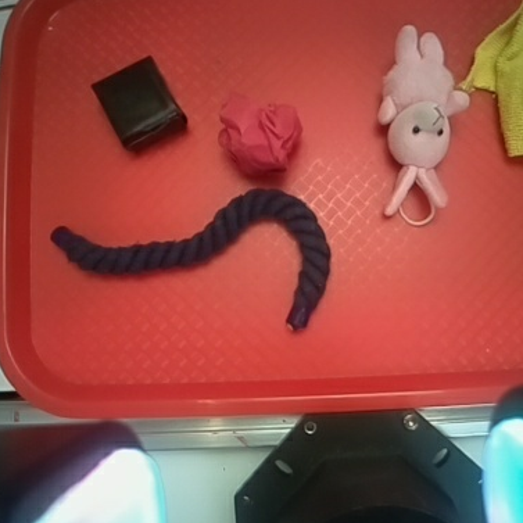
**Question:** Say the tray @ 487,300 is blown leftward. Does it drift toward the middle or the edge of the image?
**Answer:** the middle

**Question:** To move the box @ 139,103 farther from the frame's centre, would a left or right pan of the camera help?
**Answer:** right

